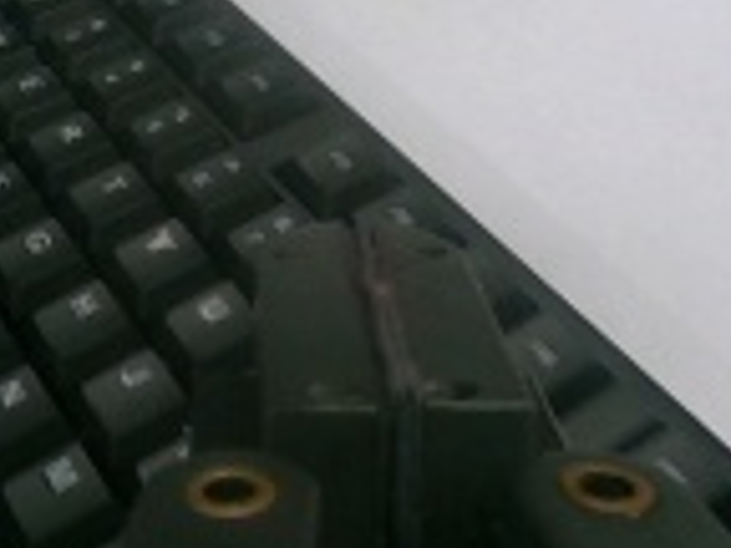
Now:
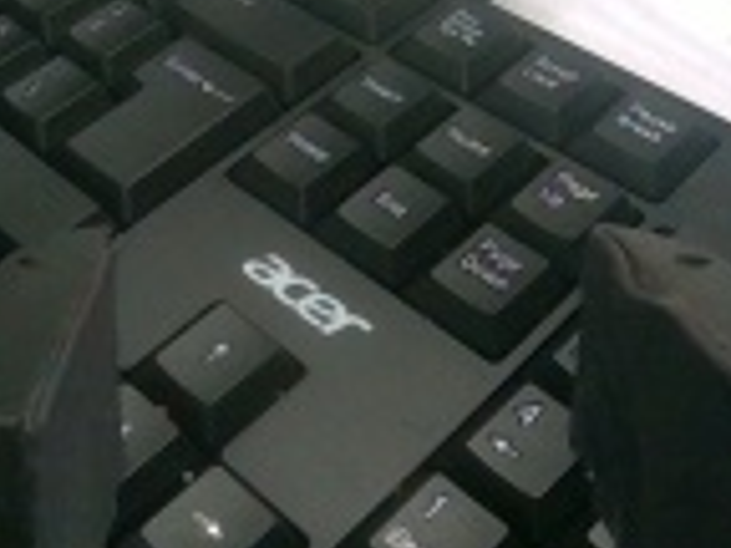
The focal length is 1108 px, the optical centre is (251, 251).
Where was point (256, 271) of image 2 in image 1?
out of view
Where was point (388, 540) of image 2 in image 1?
out of view
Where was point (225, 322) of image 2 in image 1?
out of view
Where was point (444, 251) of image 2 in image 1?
out of view
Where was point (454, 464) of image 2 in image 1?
out of view
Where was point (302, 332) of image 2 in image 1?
out of view
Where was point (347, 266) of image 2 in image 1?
out of view
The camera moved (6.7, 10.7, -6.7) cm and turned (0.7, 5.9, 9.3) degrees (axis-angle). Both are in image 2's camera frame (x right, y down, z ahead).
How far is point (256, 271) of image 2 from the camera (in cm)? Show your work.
In image 1: out of view, so can't triangulate
Estimated depth ≈ 17.3 cm
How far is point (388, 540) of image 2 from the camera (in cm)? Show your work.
In image 1: out of view, so can't triangulate
Estimated depth ≈ 13.9 cm
